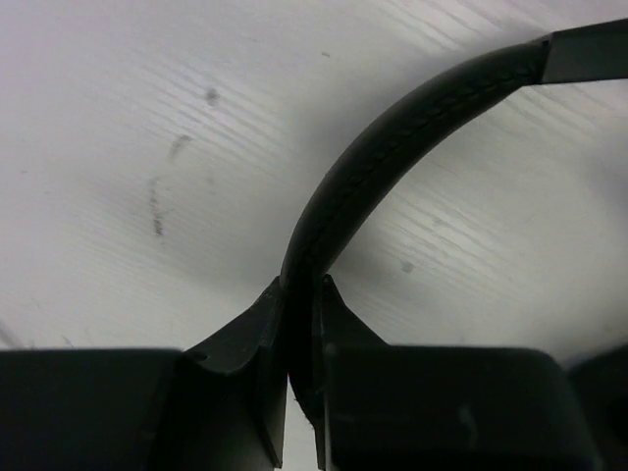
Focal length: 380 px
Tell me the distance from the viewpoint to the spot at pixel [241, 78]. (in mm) roughly 122mm
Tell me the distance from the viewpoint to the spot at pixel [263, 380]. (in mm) roughly 75mm
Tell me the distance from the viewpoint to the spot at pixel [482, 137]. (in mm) roughly 124mm
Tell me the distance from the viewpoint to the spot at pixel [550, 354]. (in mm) roughly 160mm
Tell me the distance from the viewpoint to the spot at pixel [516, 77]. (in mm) roughly 90mm
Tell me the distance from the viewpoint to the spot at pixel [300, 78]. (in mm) roughly 120mm
